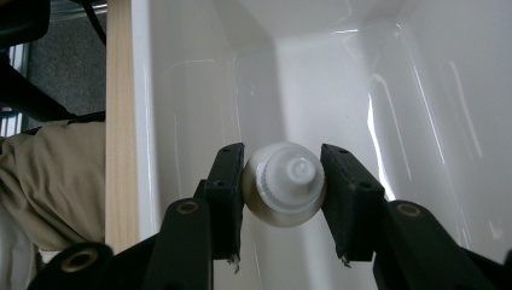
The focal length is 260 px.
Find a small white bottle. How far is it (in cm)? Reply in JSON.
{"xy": [284, 190], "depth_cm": 8.2}
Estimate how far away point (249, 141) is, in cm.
21.6
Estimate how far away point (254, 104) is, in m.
0.221
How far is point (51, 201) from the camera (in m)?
0.302
